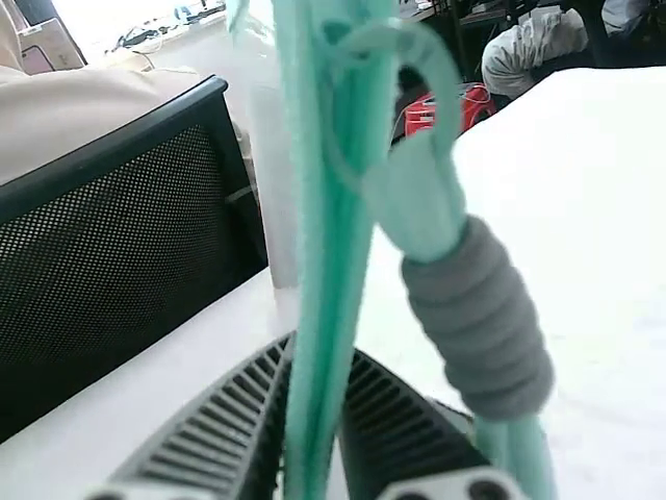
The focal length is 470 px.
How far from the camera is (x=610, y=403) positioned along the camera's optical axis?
222 millimetres

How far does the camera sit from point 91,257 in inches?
16.87

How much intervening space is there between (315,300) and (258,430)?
0.028 m

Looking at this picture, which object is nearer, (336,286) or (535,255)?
(336,286)

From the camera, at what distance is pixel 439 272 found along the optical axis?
0.074 m

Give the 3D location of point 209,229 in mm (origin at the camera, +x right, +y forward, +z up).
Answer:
(-129, 493, 24)

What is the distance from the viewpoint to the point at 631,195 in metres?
0.347

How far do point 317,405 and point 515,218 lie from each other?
1.083 ft

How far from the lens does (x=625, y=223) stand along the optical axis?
32.2 centimetres

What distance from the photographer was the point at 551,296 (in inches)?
11.57

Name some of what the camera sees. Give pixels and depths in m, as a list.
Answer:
- pouch [333, 208]: 0.079 m
- table [604, 208]: 0.346 m

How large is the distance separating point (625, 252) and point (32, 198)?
0.438m

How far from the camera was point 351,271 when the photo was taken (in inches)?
3.28

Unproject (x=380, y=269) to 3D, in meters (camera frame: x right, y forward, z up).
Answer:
(0.039, 0.387, -0.014)

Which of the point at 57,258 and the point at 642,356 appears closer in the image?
the point at 642,356

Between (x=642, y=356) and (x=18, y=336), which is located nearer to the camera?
(x=642, y=356)

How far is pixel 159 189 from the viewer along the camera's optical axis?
1.450 feet

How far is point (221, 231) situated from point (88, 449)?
236mm
